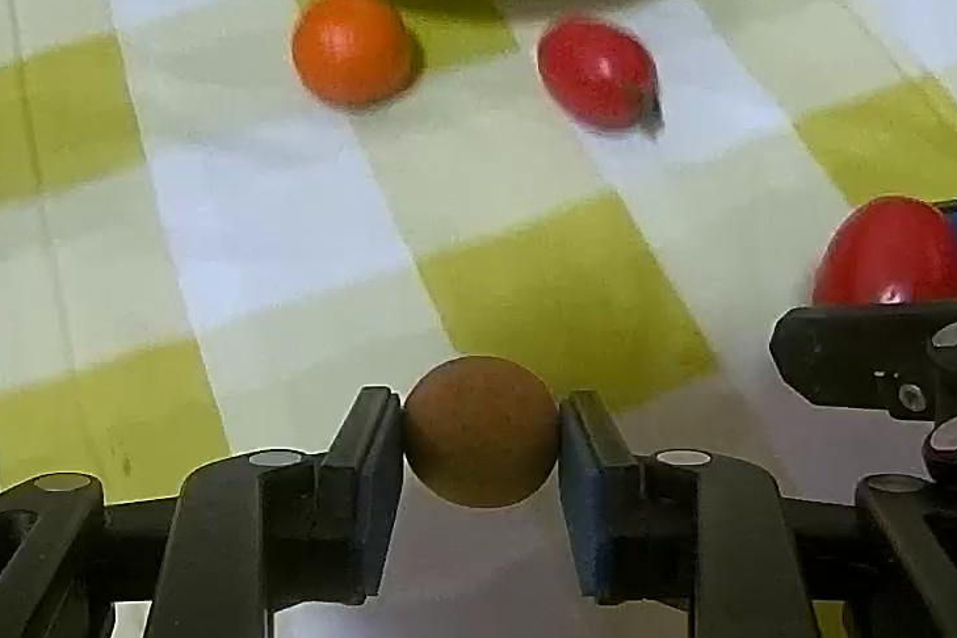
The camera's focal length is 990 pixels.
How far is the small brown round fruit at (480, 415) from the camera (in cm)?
15.0
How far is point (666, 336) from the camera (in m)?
0.230
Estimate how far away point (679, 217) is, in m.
0.251
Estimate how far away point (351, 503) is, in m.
0.109
